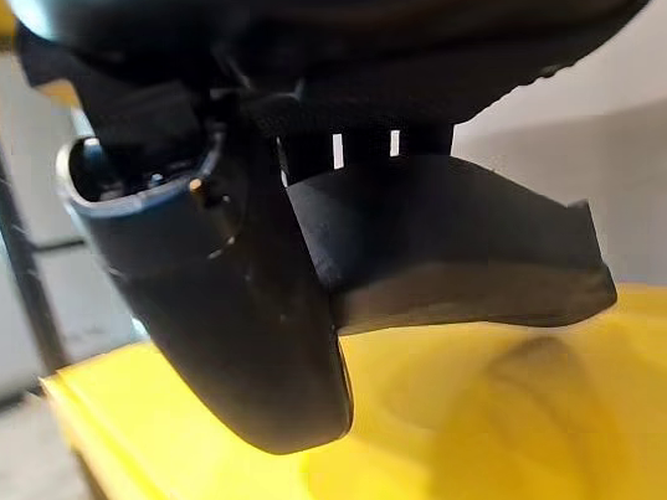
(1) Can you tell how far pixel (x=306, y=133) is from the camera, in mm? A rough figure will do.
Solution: 79 millimetres.
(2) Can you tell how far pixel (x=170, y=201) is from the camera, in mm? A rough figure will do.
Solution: 51 millimetres.
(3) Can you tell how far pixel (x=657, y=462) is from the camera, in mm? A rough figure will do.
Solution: 108 millimetres.
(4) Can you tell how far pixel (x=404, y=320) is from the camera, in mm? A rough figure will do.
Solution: 83 millimetres.
